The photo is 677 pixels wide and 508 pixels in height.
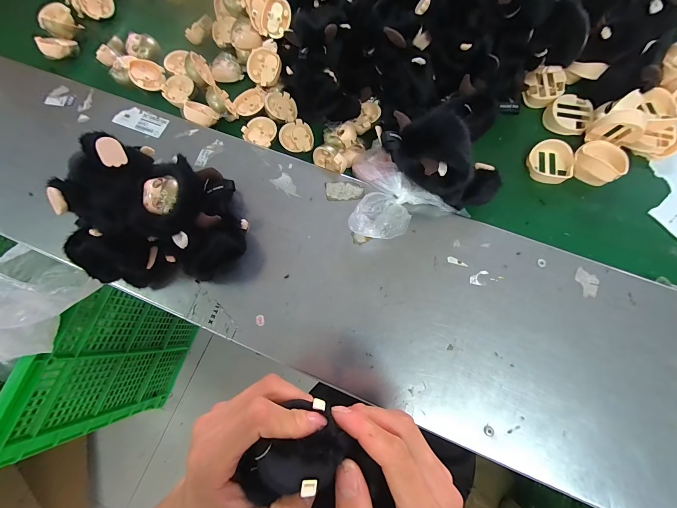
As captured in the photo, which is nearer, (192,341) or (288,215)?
(288,215)

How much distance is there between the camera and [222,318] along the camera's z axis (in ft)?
1.096

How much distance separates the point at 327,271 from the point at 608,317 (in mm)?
313

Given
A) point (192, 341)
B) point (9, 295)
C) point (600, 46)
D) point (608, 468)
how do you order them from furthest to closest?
point (192, 341) → point (600, 46) → point (9, 295) → point (608, 468)

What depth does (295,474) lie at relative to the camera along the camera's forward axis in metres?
0.177

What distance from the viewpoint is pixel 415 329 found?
32.1 centimetres

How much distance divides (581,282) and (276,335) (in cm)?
34.8

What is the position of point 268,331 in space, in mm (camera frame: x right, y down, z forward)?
(-80, 88, 329)

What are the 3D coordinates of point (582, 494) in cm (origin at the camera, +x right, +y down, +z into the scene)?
(23.0, 22.7, 27.3)

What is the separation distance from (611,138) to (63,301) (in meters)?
0.725

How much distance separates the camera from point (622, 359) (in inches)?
11.90

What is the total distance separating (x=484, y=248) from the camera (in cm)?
34.2

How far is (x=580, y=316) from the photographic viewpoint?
0.318 meters

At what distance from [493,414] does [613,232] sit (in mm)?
278

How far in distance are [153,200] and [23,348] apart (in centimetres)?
32.0

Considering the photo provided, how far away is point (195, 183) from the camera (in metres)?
0.305

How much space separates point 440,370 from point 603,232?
27.8 centimetres

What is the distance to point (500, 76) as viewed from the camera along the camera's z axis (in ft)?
1.256

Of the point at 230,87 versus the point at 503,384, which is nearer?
the point at 503,384

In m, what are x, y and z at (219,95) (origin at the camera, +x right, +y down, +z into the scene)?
(-0.175, -0.233, 0.426)

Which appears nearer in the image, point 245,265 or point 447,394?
point 447,394

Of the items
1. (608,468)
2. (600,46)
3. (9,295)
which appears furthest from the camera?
(600,46)

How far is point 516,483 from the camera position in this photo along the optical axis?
782 millimetres
